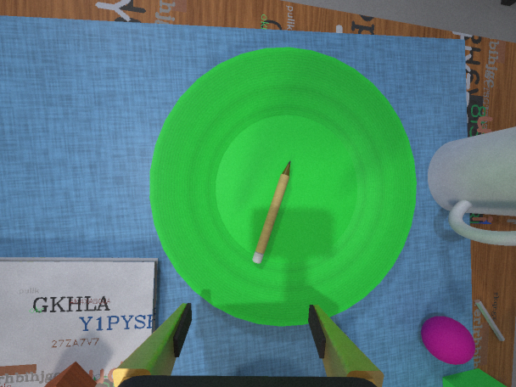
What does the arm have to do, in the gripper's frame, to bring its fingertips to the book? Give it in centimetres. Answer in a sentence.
I can touch the book with my fingertips by moving 13.7 cm to the left, 2.7 cm down and 2.5 cm forward.

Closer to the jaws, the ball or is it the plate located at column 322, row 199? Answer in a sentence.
When the ball and the plate are compared by distance to the fingertips, the closer is the plate.

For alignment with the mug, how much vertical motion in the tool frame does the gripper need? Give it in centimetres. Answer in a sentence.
In the gripper frame, the vertical correction needed to align with the mug is 6.9 cm up.

